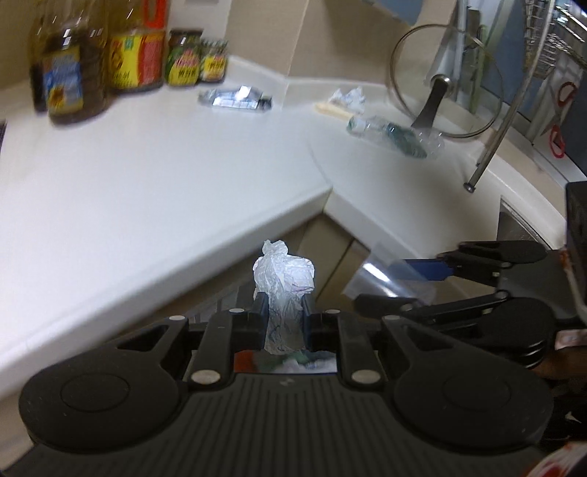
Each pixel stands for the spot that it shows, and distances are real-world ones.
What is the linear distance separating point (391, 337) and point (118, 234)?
0.219m

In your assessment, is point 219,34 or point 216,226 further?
point 219,34

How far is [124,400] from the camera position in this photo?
0.048 metres

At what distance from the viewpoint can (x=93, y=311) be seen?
153 millimetres

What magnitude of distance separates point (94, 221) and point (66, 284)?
69 mm

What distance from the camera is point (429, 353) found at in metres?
0.064

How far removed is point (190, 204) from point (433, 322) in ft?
0.731

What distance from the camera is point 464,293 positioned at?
0.251 m

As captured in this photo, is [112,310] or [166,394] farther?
[112,310]

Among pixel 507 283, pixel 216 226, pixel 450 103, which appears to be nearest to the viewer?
pixel 507 283

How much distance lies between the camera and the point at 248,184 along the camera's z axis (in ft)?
0.949

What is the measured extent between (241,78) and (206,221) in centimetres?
40.8

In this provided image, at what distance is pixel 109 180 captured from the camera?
245mm

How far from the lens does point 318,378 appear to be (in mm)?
60

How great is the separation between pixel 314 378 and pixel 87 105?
45.4cm

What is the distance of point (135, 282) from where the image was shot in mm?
179

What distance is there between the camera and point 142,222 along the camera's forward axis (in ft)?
0.719

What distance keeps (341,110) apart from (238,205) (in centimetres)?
37.9

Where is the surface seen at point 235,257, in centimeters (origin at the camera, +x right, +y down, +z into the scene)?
(-4.8, 2.3, 25.5)

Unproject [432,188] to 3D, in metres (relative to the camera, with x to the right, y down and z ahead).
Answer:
(0.244, -0.075, 0.406)

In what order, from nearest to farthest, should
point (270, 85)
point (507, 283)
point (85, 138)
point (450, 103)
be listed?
point (507, 283) < point (85, 138) < point (270, 85) < point (450, 103)

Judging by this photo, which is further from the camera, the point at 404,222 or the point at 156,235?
the point at 404,222

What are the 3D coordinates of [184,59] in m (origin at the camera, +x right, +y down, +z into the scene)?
(-0.190, -0.326, 0.415)
